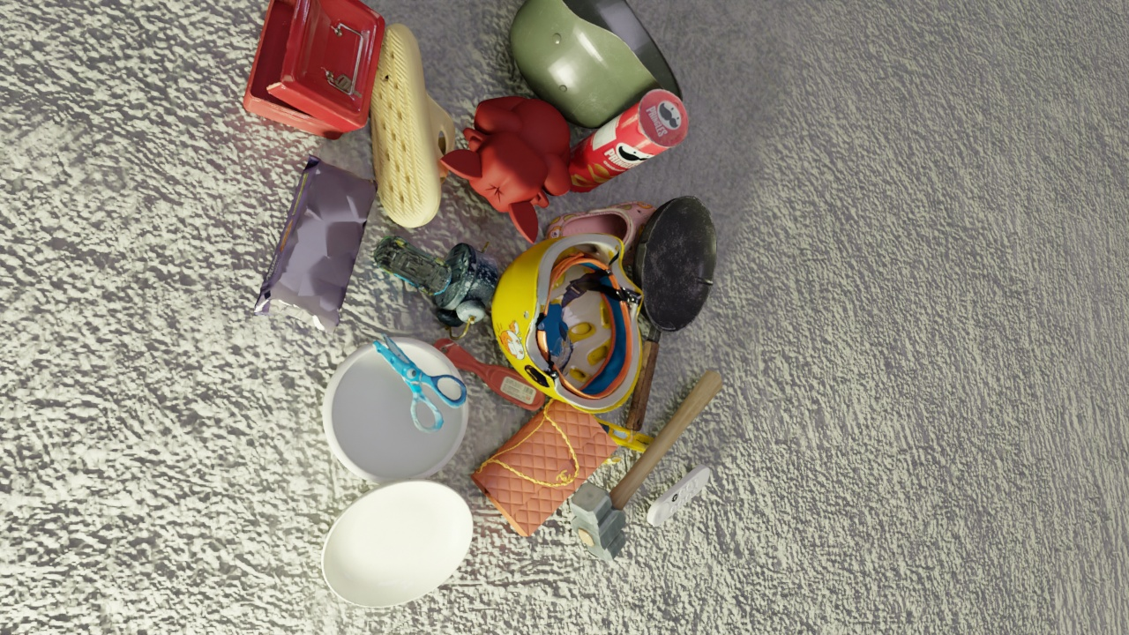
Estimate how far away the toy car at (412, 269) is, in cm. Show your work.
Edge pixels: (377, 244), (448, 285)
Actual size ≈ 10.3 cm
Size in pixels = √((448 - 377)² + (285 - 244)²) = 82 px
Focal length ≈ 810 px
Distance from the camera = focal length × actual size / size in pixels = 810 × 10.3 / 82 = 101.7 cm
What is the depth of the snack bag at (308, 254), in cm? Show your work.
Edge pixels: (311, 155), (262, 313)
Actual size ≈ 19.8 cm
Size in pixels = √((311 - 262)² + (313 - 155)²) = 165 px
Distance from the camera = focal length × actual size / size in pixels = 810 × 19.8 / 165 = 97.2 cm
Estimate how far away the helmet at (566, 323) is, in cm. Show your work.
Edge pixels: (584, 233), (585, 412)
Actual size ≈ 23.6 cm
Size in pixels = √((585 - 584)² + (412 - 233)²) = 179 px
Distance from the camera = focal length × actual size / size in pixels = 810 × 23.6 / 179 = 106.8 cm
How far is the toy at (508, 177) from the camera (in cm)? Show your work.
Edge pixels: (553, 106), (488, 202)
Actual size ≈ 15.1 cm
Size in pixels = √((553 - 488)² + (202 - 106)²) = 116 px
Distance from the camera = focal length × actual size / size in pixels = 810 × 15.1 / 116 = 105.4 cm
